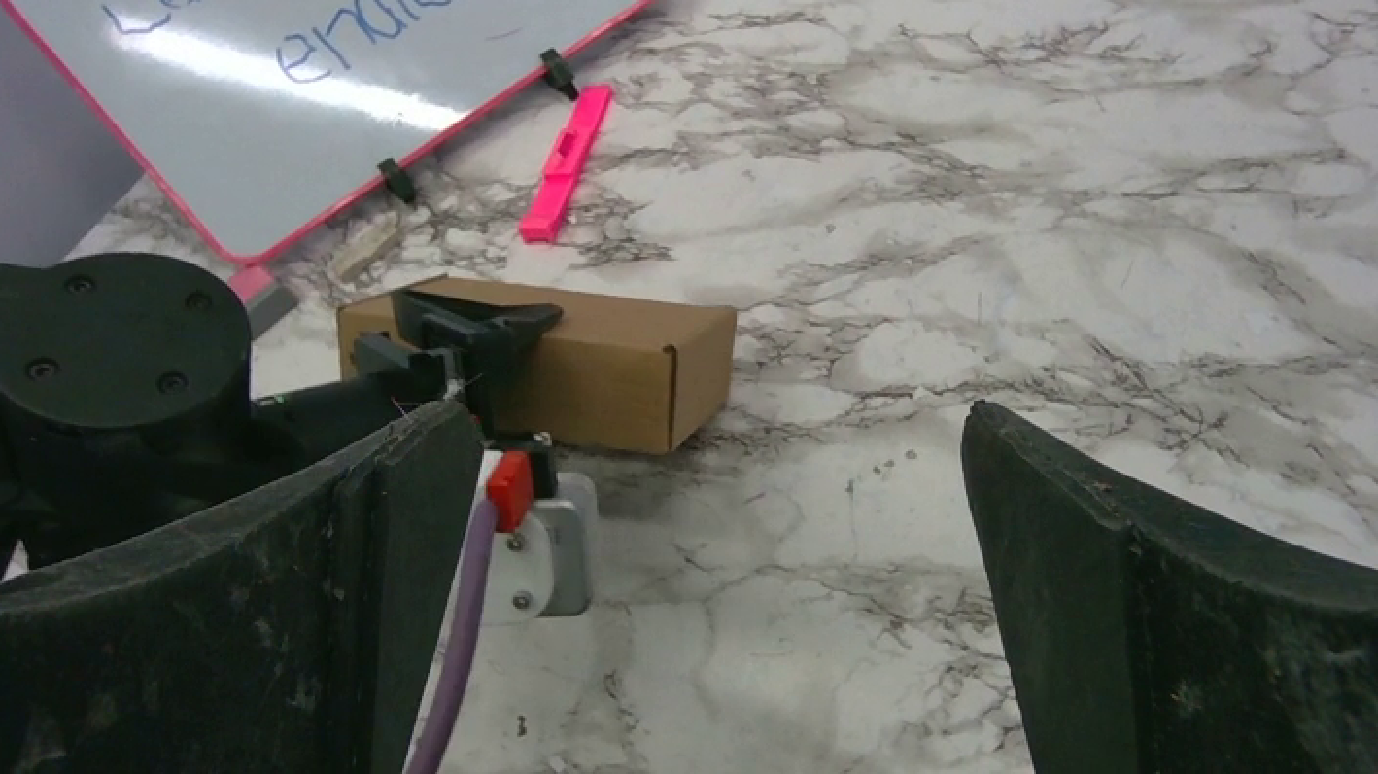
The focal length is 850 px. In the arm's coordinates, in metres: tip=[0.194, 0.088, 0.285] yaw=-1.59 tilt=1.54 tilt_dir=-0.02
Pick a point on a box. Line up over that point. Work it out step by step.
Box: pixel (622, 384)
Where the gripper would land: (877, 743)
Gap right in the picture ≈ -0.095 m
Gap up in the picture ≈ 0.139 m
Picture right, in the arm's axes = (cos(yaw), sin(yaw)) = (cos(-1.59), sin(-1.59)) = (-0.019, -1.000)
Picture up, in the arm's axes = (-sin(yaw), cos(yaw)) = (1.000, -0.019)
Move = gap right * picture right + gap up * picture up = -0.095 * (-0.019, -1.000) + 0.139 * (1.000, -0.019) = (0.141, 0.092) m
Goal = tip + move = (0.194, 0.088) + (0.141, 0.092) = (0.335, 0.180) m
Distance to move = sqrt(0.141^2 + 0.092^2) = 0.168 m
Lined up before moving (within 0.02 m)? 0.168 >= 0.02, so no
